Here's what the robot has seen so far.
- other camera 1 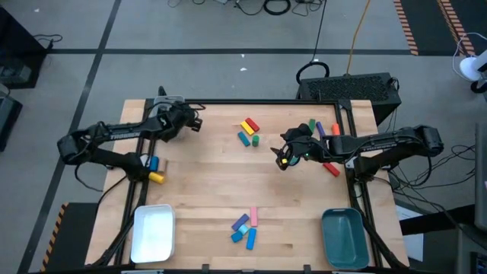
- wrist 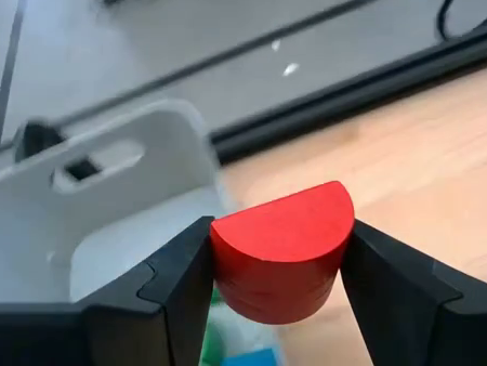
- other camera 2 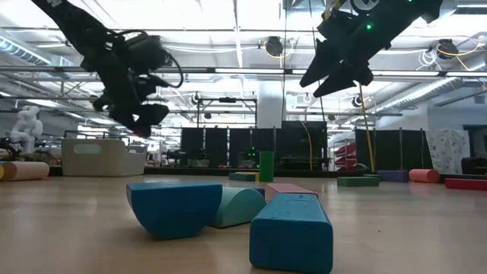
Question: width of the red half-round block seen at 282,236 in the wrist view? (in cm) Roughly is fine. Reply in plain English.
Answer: Somewhere near 4 cm.

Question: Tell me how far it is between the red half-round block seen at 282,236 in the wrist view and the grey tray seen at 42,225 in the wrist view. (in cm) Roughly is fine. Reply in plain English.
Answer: It comes to 19 cm.

